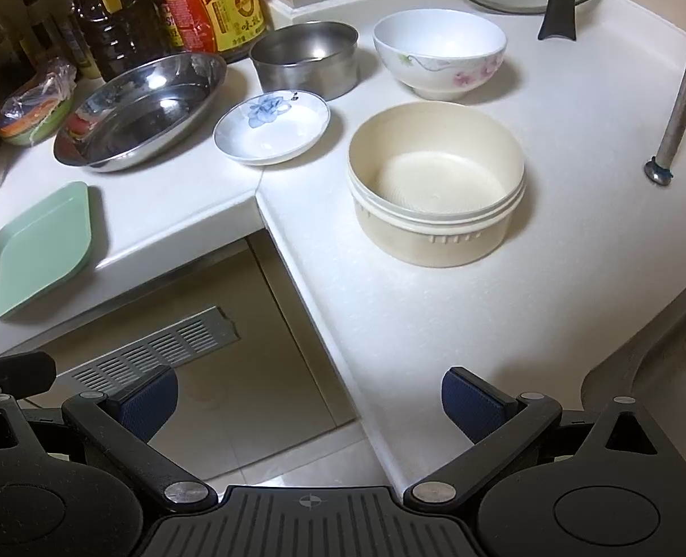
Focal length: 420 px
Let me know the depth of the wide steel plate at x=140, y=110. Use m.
0.429 meters or so.

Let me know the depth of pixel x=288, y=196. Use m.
0.322 meters or so.

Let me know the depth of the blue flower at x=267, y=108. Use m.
0.378 meters or so.

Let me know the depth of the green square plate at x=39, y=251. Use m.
0.325 meters or so.

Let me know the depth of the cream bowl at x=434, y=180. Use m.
0.314 meters or so.

